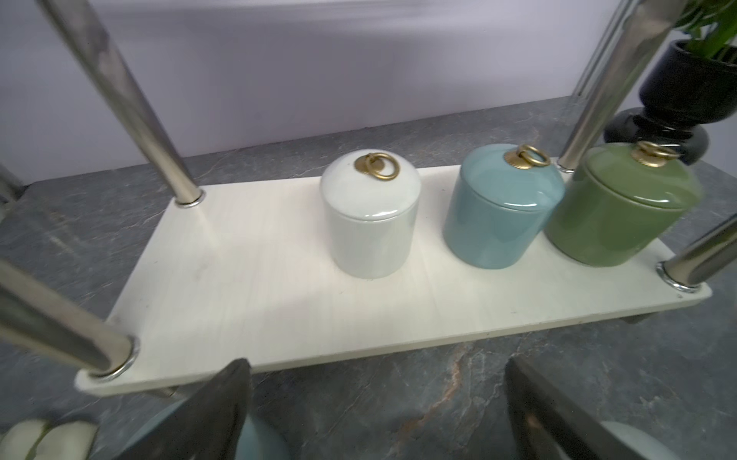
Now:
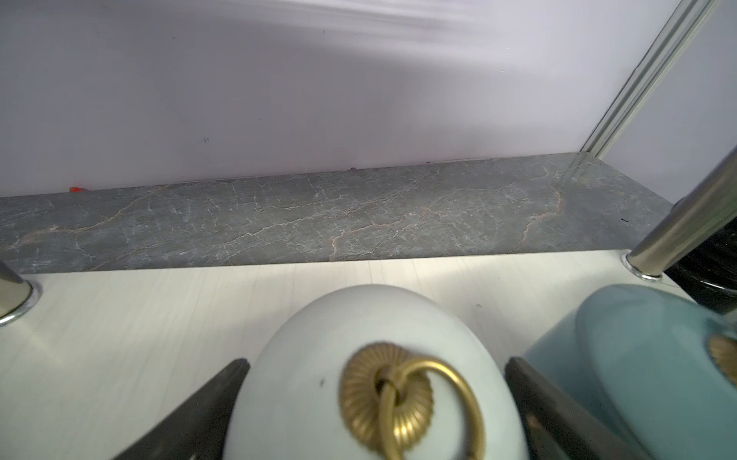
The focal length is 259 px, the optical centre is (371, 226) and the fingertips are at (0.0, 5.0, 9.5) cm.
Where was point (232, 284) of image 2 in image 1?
[299, 186]
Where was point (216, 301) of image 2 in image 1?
[292, 194]
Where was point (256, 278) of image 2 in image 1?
[311, 184]
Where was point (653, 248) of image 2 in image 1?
[570, 148]
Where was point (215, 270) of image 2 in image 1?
[288, 180]
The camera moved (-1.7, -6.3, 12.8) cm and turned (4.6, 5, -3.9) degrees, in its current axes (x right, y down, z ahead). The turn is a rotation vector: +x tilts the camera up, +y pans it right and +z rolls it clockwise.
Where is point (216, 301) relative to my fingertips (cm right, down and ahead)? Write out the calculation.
Same point in image 1: (292, 194)
Lens distortion: small, but non-square pixels can throw off triangulation
Estimated depth ~ 16.2 cm
Right of the camera ~ -9.7 cm
Down from the camera ~ 4.4 cm
Offset = (right, down, depth) - fingertips = (-9.7, 4.4, 16.2) - (0.0, 5.0, 9.5) = (-9.7, -0.6, 6.7) cm
Between the fingers? no
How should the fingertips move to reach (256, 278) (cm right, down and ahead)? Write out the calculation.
Same point in image 1: (311, 184)
Lens distortion: small, but non-square pixels can throw off triangulation
Estimated depth ~ 17.7 cm
Right of the camera ~ -7.9 cm
Down from the camera ~ 3.3 cm
Offset = (right, down, depth) - fingertips = (-7.9, 3.3, 17.7) - (0.0, 5.0, 9.5) = (-7.9, -1.7, 8.2) cm
Between the fingers? no
